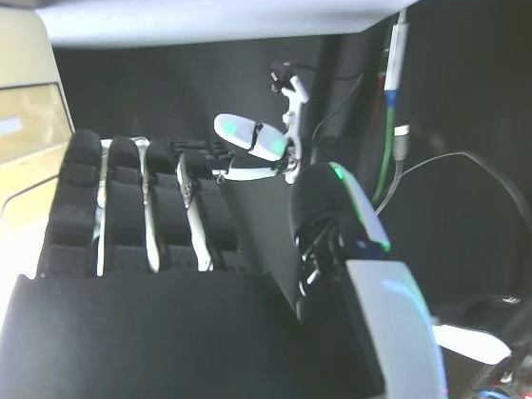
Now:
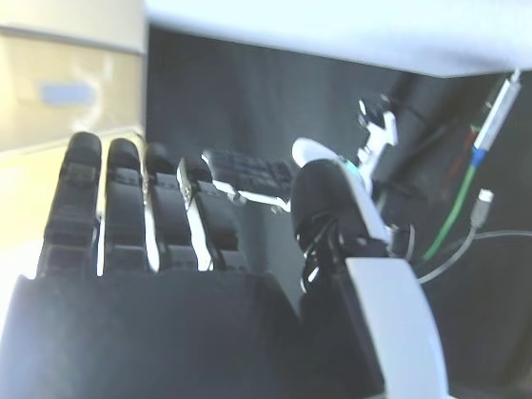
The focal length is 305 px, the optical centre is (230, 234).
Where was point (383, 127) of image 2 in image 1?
[292, 89]
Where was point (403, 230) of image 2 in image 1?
hidden
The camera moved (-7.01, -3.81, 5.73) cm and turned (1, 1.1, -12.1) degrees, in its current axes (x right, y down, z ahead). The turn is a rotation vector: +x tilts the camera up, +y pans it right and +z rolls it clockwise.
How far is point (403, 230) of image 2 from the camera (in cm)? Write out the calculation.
Same point in image 1: hidden, so can't triangulate
Depth: about 45.3 cm
